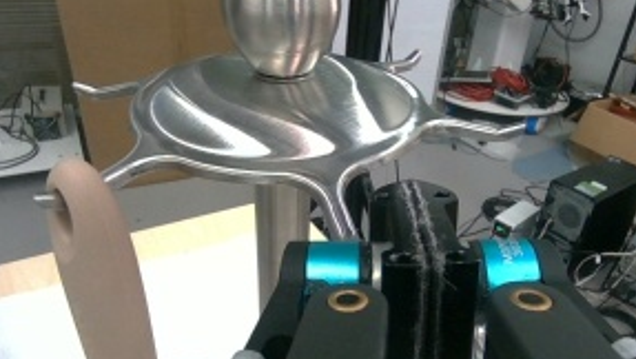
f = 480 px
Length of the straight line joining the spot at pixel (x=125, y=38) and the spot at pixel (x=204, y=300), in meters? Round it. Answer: 1.44 meters
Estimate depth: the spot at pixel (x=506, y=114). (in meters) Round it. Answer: 2.61 meters
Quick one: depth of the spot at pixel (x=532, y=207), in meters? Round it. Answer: 1.71 meters
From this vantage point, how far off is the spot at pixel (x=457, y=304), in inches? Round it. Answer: 3 inches
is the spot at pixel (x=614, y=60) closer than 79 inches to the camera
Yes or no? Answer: no
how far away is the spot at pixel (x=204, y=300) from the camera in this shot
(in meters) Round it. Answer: 0.61 meters
